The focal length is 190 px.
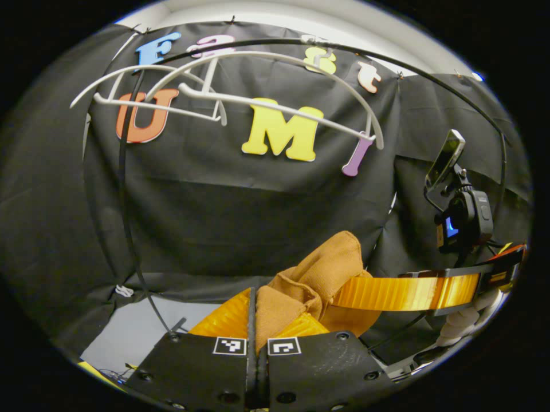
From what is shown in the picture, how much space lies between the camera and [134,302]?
807mm

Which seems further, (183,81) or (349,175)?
(349,175)

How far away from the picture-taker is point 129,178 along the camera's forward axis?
594mm

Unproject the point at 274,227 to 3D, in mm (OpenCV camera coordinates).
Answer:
(-1, 116, 882)

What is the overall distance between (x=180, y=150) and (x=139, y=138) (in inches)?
7.75

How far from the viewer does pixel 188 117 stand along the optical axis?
23.20 inches

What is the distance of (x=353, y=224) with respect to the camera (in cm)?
94.9

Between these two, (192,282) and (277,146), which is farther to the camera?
(192,282)

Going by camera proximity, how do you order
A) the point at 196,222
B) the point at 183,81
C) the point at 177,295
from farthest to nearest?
the point at 177,295, the point at 196,222, the point at 183,81

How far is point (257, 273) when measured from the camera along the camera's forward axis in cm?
100.6

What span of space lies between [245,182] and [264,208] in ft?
0.533

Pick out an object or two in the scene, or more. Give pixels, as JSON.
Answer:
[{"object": "brown garment", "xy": [318, 280]}, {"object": "black rail", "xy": [330, 48]}]

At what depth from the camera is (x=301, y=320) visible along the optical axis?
0.286 feet

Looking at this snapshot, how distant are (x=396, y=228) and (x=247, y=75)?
3.736 ft

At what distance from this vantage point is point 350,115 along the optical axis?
74.3cm

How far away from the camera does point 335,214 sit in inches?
36.40

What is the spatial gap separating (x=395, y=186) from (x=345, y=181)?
12.75 inches

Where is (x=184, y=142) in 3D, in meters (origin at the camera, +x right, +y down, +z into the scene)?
(-0.347, -0.285, 0.623)
